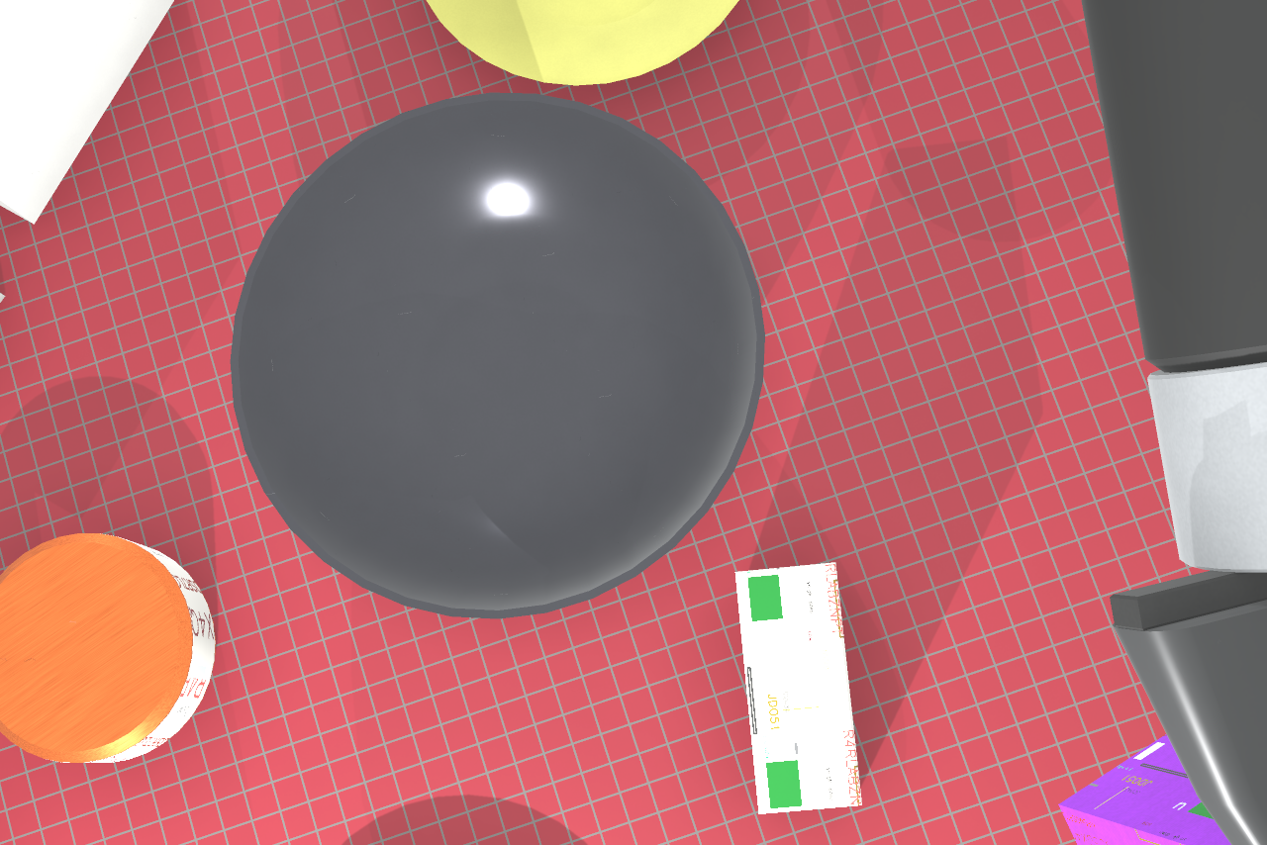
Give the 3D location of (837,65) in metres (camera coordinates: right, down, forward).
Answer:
(0.082, -0.142, 0.704)

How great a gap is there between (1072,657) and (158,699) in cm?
33.6

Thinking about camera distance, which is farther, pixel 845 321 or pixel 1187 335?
pixel 845 321

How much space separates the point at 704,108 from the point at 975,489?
0.609 ft

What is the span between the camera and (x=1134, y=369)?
67.1 cm

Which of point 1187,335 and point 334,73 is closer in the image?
point 1187,335

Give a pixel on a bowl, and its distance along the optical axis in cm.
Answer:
[497,355], 69.0 cm

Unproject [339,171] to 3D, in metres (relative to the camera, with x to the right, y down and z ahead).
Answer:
(-0.109, -0.093, 0.655)

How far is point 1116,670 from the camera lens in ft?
2.134

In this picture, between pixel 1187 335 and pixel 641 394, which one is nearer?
pixel 1187 335

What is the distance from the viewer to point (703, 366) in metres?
0.662

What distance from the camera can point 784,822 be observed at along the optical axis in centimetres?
65.1

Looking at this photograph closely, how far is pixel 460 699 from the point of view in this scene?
67.0cm

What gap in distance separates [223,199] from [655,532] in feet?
0.764

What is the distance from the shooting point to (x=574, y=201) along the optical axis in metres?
0.681

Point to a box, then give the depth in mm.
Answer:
(798,689), 586 mm

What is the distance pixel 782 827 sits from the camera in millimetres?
650

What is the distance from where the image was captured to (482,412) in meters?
0.686

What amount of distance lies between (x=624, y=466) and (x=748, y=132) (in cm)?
14.4
